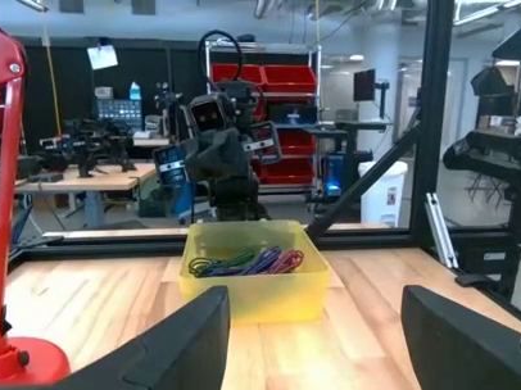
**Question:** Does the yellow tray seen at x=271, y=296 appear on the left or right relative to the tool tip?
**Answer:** left

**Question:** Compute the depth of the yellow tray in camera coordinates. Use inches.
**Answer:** 20.0 in

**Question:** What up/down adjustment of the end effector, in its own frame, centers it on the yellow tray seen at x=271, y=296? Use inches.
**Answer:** down by 7.4 in

